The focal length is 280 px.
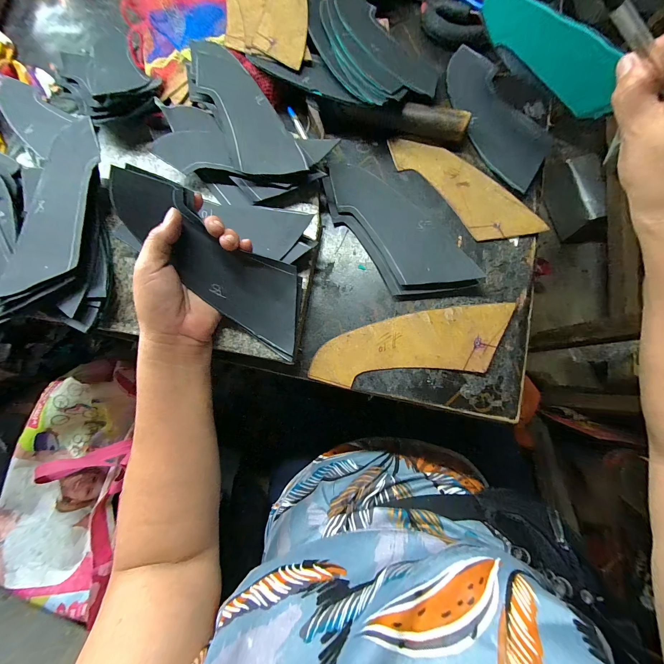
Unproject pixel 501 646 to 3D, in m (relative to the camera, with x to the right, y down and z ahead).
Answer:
(0.097, 0.180, 0.160)

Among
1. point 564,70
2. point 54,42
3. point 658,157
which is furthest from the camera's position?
point 54,42

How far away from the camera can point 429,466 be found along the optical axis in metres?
0.342

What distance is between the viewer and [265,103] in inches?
12.31

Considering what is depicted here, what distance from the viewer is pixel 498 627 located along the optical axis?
16.7cm

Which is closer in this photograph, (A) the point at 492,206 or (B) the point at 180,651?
(B) the point at 180,651

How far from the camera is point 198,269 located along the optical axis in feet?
0.849

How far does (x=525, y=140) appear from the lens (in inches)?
12.04

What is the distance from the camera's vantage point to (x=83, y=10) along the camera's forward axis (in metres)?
0.430

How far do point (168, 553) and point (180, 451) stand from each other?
90 millimetres

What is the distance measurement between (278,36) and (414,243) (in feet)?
0.947

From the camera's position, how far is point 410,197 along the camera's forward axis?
0.311 m

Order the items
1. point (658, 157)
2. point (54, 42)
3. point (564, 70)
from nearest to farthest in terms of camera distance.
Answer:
point (658, 157) → point (564, 70) → point (54, 42)

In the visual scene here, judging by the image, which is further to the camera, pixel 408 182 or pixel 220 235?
pixel 408 182

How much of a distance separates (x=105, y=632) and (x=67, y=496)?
13.80 inches

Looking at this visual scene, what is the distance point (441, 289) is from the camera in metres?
0.281

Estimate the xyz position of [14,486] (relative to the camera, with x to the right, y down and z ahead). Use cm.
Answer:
(-49.8, 24.3, 43.8)

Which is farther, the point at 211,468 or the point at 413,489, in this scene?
the point at 413,489

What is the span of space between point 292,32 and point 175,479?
492 mm

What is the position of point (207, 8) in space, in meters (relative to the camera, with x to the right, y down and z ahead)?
(-0.154, -0.400, 0.345)

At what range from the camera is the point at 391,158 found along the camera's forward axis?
1.048 feet

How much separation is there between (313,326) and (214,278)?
10.6cm

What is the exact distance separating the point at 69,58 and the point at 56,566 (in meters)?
0.753
